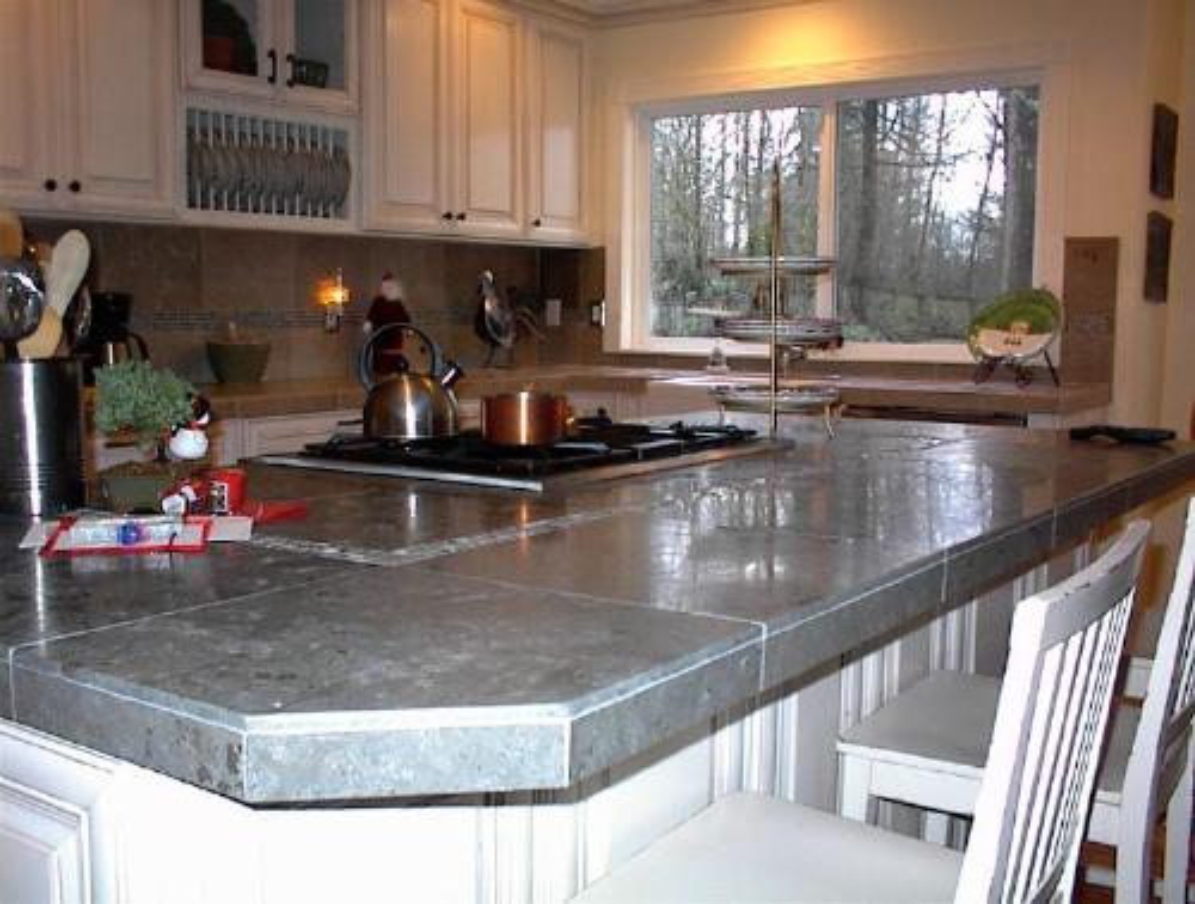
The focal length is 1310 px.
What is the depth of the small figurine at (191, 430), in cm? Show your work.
Opposite edges: (193, 395), (187, 461)
True size ≈ 8.2 cm
Size in pixels = √((193 - 187)² + (461 - 395)²) = 66 px
Distance = focal length · true size / size in pixels = 1310 · 8.2 / 66 = 162.8 cm
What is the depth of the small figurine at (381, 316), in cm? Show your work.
Opposite edges: (383, 275), (399, 373)
True size ≈ 35.6 cm
Size in pixels = √((399 - 383)² + (373 - 275)²) = 99 px
Distance = focal length · true size / size in pixels = 1310 · 35.6 / 99 = 471.1 cm
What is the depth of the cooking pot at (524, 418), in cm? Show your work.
Opposite edges: (481, 418), (568, 418)
True size ≈ 14.6 cm
Size in pixels = 568 - 481 = 87 px
Distance = focal length · true size / size in pixels = 1310 · 14.6 / 87 = 219.8 cm
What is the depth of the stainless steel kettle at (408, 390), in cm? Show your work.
Opposite edges: (407, 325), (407, 442)
True size ≈ 20.8 cm
Size in pixels = 442 - 325 = 117 px
Distance = focal length · true size / size in pixels = 1310 · 20.8 / 117 = 232.9 cm
